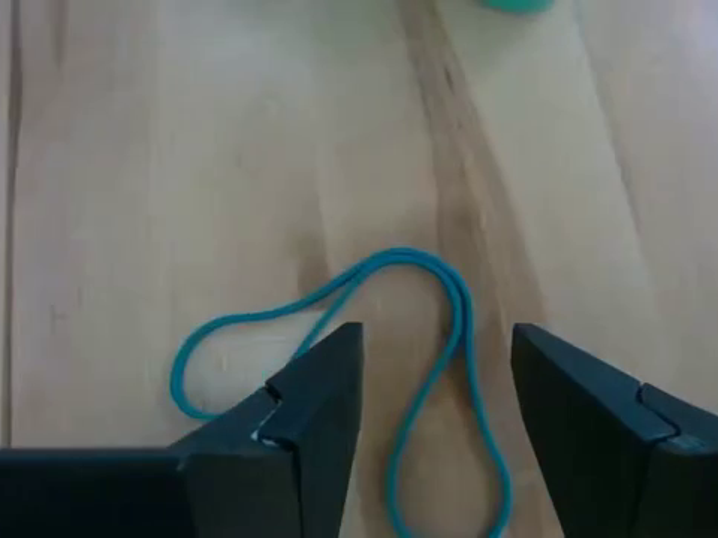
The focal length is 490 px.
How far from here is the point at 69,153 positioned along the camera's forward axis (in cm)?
14.8

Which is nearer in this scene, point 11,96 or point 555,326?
point 555,326

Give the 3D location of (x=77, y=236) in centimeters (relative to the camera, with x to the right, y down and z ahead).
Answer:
(-7.8, -0.9, 14.2)

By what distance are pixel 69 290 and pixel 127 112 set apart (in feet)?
0.179

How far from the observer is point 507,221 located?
0.135 meters

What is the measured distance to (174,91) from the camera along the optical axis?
0.151 m

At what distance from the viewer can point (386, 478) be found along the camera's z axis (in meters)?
0.121

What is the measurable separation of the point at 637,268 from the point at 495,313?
0.043 metres

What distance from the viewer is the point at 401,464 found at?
0.122 m

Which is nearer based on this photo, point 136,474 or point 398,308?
point 136,474

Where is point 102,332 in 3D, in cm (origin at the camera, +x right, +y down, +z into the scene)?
(-6.7, 1.7, 13.5)

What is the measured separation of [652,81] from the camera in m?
0.142

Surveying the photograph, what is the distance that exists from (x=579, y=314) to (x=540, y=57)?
8.1 cm

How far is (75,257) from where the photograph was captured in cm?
14.0

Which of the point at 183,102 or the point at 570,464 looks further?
the point at 183,102

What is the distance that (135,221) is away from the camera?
0.465ft

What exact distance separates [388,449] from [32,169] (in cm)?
12.8
